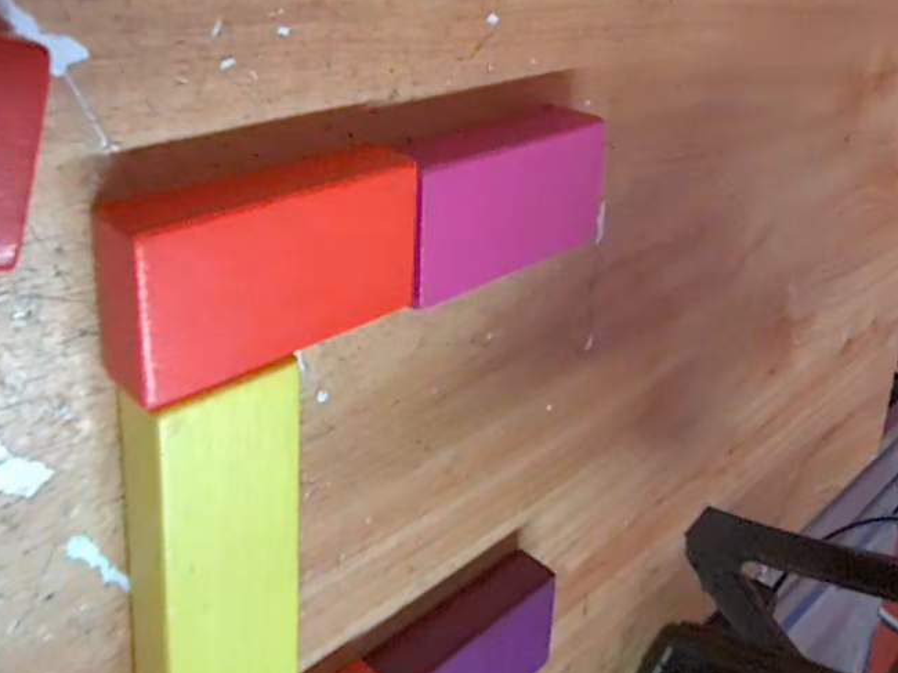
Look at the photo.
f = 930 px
**What does the purple block at [506, 178] measure across (millimetres)? Just the number.**
31

**How far into the scene is the purple block at [506, 178], counting from the camera (millimetres)? Just the number.**
194

